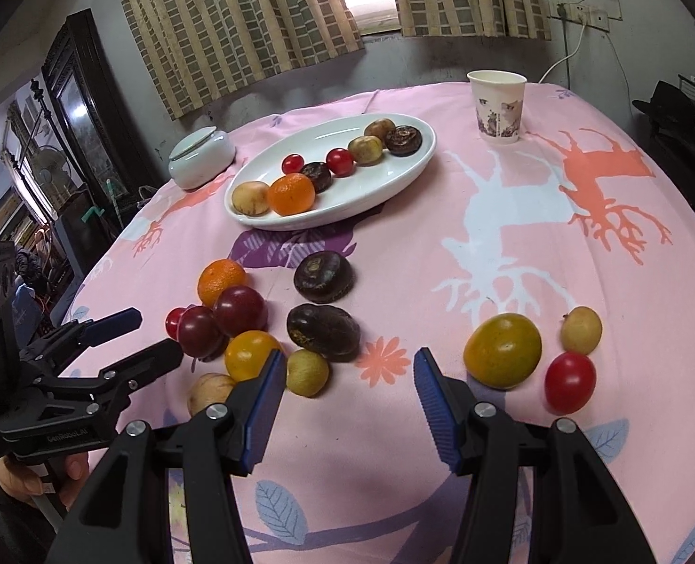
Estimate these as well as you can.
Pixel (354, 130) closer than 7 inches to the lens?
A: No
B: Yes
A
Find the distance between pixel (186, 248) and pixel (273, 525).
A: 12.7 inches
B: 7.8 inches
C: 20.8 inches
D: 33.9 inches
A
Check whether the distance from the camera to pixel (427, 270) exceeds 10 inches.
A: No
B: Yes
A
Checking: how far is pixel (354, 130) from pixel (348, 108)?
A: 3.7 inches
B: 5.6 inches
B
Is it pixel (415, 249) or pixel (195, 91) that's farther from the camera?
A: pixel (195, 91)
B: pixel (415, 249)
A
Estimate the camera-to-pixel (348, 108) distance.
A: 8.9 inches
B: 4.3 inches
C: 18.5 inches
C
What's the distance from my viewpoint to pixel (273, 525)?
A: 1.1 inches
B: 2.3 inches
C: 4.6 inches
C
